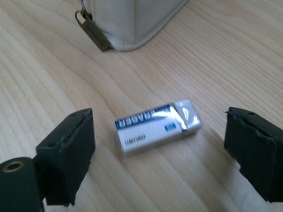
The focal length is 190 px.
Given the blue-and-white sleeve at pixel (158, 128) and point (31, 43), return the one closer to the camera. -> The blue-and-white sleeve at pixel (158, 128) sits closer.
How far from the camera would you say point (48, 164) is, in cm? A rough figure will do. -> About 6cm.
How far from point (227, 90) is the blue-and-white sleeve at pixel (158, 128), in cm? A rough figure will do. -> That's roughly 6cm.
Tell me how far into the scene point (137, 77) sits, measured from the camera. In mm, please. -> About 126mm.
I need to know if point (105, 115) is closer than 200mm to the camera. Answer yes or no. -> Yes
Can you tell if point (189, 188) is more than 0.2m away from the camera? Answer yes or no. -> No
